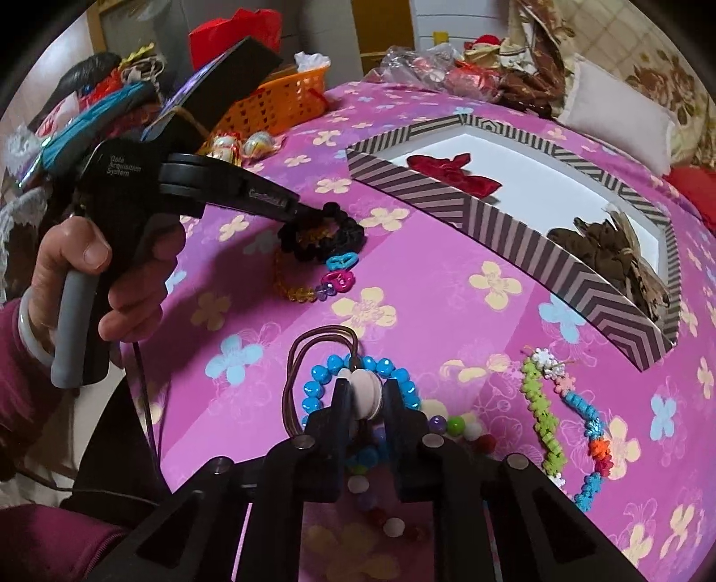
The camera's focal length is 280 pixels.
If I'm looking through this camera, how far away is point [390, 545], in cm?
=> About 9.4 cm.
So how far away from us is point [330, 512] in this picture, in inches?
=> Somewhere near 4.2 in.
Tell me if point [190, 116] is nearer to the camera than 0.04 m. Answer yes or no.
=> No.
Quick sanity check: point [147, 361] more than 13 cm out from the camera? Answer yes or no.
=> Yes.
